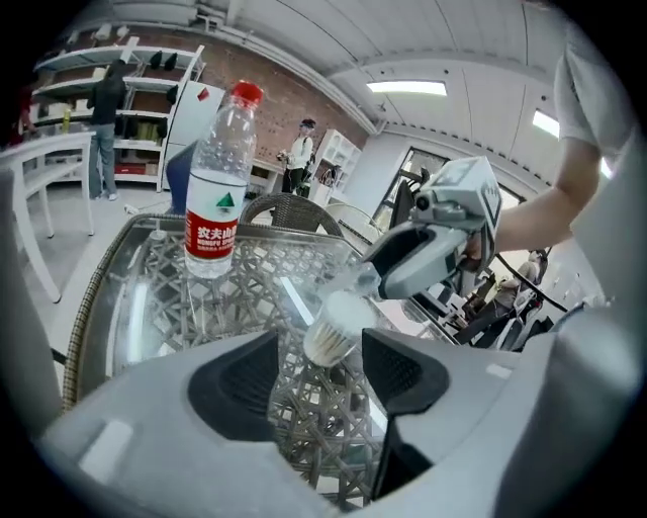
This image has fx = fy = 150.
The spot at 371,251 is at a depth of 0.188 m.
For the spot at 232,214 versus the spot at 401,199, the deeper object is the spot at 401,199.
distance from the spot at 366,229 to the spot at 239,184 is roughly 3.991 m
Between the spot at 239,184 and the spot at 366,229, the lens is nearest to the spot at 239,184.
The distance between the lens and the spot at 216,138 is 0.104 m.
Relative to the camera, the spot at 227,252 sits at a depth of 0.185 m.
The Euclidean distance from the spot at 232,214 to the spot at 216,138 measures 0.083 m.
